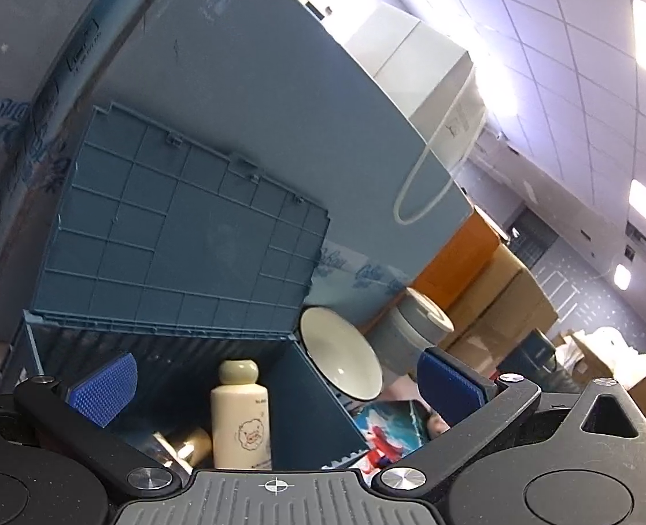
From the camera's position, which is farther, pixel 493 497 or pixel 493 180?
pixel 493 180

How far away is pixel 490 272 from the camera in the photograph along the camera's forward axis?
71.0 cm

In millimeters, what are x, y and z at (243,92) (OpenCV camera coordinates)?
(-41, -90, 213)

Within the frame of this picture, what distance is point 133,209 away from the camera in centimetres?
18.8

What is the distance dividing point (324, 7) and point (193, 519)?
4.119m

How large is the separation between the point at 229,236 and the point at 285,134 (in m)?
0.070

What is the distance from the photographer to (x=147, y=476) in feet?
0.200

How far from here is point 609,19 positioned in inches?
73.35

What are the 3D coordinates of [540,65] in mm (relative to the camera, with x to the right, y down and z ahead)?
(1941, -1679, 3143)

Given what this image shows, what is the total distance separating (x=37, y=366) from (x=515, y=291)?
0.725 m

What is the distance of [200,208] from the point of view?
0.732 feet

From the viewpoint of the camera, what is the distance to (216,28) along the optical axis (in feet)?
0.583

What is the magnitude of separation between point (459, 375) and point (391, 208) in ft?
0.941

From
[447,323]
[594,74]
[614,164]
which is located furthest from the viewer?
[614,164]

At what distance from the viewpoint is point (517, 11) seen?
2.669 m

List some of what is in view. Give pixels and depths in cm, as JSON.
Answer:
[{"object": "open blue storage crate", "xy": [318, 403], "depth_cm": 30.8}, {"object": "cream lotion bottle", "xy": [239, 417], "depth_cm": 26.6}]

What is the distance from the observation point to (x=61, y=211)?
15.6 centimetres

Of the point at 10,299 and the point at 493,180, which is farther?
the point at 493,180
